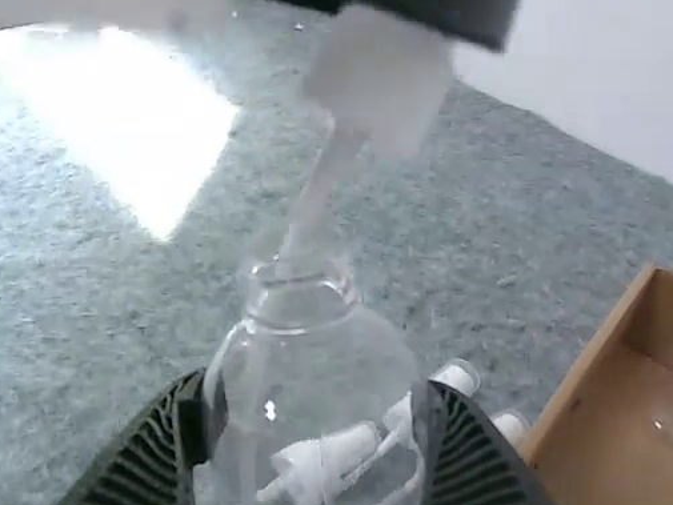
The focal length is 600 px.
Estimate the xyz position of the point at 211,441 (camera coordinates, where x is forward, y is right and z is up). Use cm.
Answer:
(11.8, -2.5, -3.7)

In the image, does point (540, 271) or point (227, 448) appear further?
point (540, 271)

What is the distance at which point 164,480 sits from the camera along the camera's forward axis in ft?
0.310

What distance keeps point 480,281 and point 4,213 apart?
315mm

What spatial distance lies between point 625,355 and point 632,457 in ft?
0.226

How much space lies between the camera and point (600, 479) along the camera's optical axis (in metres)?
0.302

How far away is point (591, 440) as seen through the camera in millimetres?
318

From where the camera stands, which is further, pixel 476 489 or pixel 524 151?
pixel 524 151

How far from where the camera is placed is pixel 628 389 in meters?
0.342

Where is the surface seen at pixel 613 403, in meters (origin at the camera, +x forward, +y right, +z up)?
(0.336, 0.156, -0.085)

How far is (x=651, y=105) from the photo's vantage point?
0.508 meters

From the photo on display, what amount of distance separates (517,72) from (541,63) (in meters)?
0.027

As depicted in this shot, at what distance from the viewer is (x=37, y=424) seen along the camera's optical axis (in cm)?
28.3

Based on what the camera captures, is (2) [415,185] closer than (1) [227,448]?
No

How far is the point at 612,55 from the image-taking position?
511mm

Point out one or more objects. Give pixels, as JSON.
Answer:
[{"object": "clear open-necked bottle", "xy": [312, 388]}]

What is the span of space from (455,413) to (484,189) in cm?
40.1

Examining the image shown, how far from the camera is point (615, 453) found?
31.3 cm
